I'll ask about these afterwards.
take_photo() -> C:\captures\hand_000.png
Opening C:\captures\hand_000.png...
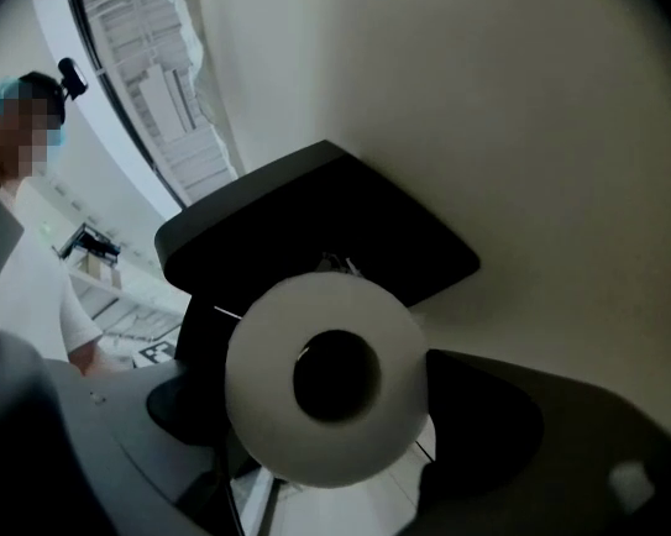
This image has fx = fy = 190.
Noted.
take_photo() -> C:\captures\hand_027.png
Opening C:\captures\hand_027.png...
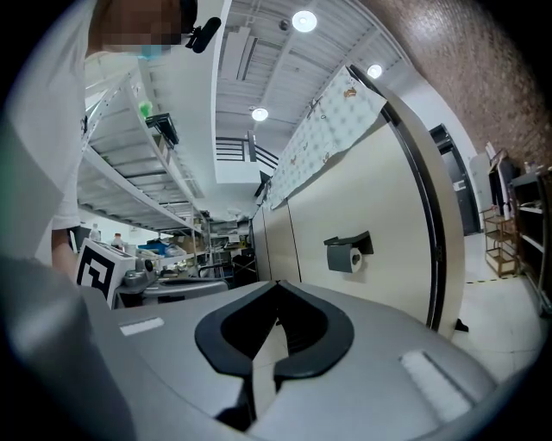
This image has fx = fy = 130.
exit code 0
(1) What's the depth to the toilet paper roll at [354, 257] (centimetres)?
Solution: Approx. 45.4 cm
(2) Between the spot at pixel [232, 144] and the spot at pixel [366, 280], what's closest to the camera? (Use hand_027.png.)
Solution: The spot at pixel [366, 280]
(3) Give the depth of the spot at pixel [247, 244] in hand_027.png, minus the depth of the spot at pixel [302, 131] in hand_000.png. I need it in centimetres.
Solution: 353.4 cm
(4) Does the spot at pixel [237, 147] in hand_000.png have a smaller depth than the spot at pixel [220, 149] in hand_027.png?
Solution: Yes
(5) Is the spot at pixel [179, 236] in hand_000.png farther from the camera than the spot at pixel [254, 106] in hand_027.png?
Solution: No
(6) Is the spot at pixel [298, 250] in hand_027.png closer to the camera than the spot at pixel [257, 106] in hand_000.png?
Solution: No
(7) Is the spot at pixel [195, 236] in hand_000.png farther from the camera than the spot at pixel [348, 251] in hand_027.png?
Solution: No
